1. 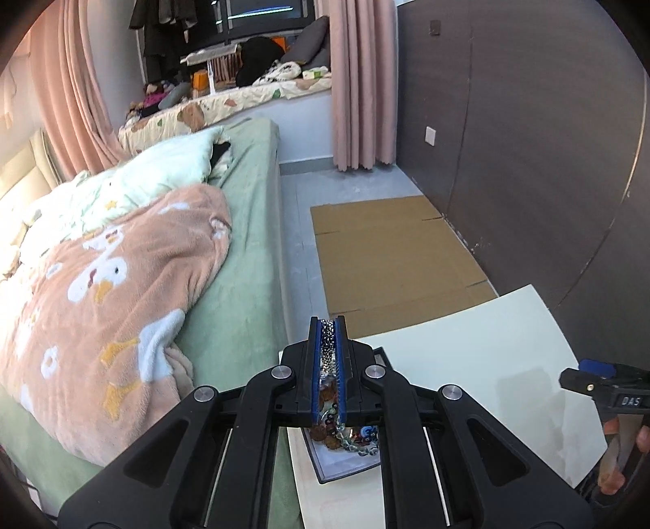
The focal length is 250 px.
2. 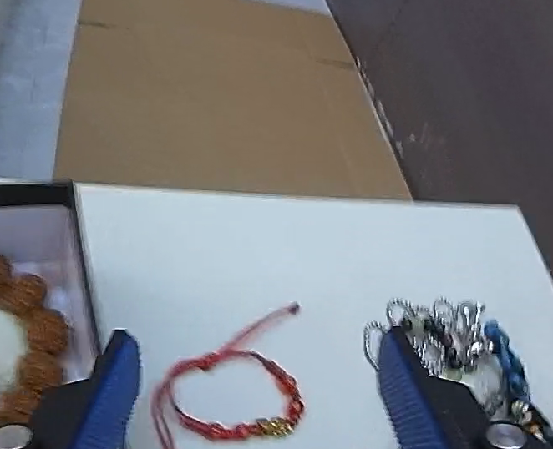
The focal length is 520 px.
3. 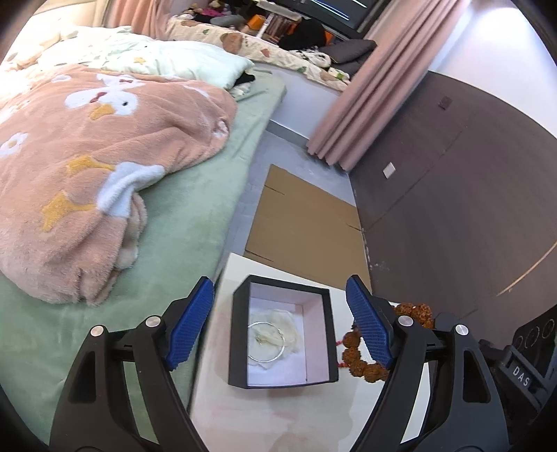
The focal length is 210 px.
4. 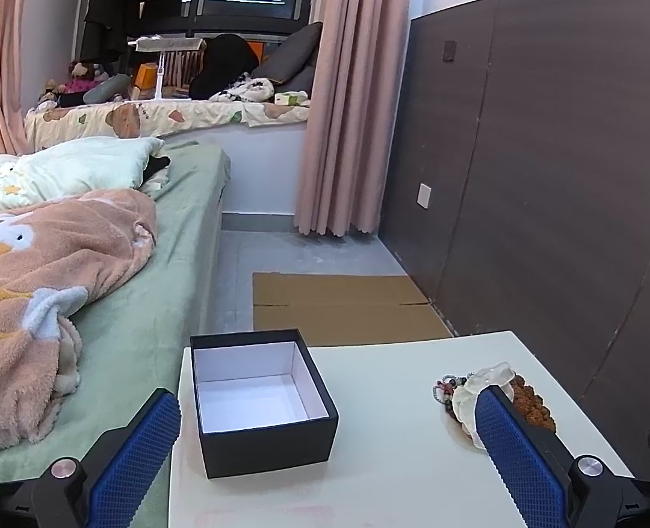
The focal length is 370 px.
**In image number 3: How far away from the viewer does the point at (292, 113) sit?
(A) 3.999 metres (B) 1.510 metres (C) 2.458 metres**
B

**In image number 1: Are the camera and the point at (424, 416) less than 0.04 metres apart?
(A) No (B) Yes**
A

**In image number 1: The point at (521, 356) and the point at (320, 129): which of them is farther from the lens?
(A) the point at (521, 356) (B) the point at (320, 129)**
B

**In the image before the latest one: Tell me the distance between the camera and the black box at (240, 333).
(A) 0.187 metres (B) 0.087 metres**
A

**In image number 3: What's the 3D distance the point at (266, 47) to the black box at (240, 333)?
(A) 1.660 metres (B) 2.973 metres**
A

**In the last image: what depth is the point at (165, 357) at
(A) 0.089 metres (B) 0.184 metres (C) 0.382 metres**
C

